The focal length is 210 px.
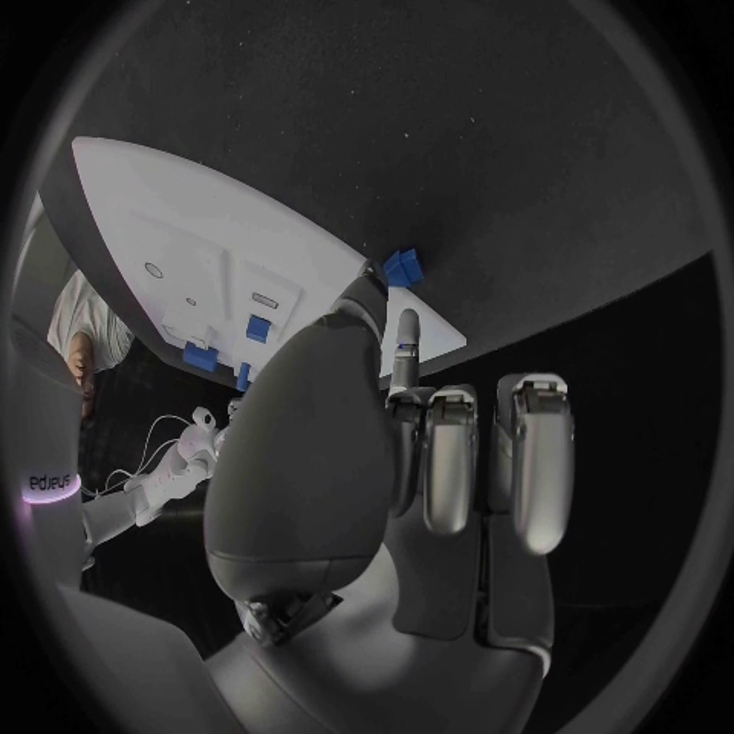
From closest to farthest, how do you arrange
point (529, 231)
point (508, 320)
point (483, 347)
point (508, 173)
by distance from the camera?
point (508, 173) < point (529, 231) < point (508, 320) < point (483, 347)

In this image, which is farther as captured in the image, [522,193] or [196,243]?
[196,243]

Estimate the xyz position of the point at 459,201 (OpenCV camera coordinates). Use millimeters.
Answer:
(51, -74, 93)

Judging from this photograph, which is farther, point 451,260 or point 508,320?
point 508,320

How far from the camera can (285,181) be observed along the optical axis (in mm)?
92

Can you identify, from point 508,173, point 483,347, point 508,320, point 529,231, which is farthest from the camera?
point 483,347

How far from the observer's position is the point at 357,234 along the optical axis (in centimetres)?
12.2

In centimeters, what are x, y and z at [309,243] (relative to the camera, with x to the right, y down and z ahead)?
(-3.9, -6.7, 12.6)

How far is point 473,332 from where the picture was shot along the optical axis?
196mm

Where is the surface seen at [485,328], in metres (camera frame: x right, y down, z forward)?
(0.118, -0.032, 0.185)

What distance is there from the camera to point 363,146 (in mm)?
77

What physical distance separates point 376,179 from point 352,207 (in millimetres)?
21

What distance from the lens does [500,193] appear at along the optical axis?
0.082 meters

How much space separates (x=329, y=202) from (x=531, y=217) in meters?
0.121

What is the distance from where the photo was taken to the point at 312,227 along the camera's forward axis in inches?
4.61

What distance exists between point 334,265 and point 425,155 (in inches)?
3.42

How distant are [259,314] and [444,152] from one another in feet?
0.615

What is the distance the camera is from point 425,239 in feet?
0.388

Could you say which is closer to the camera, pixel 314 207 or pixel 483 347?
pixel 314 207

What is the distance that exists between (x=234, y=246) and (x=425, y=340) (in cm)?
19.1

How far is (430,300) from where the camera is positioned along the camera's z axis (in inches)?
6.52

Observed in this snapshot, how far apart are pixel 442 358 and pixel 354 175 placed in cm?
20.7

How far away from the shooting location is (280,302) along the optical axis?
16.8 cm
